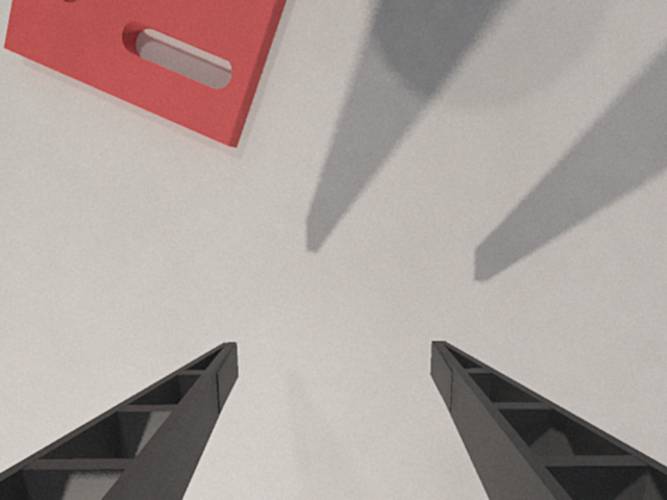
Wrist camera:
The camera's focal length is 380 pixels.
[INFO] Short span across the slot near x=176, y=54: 1.2 centimetres
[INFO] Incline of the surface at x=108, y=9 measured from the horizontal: 0 deg
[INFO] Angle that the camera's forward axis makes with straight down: 14 deg
